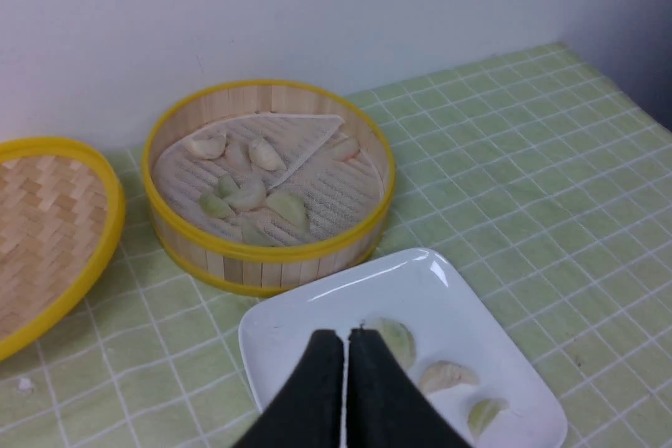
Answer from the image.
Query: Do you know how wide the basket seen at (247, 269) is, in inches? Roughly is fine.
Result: 10 in
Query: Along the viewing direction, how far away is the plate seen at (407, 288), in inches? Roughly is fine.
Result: 22 in
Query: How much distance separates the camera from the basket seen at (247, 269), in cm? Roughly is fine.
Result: 52 cm
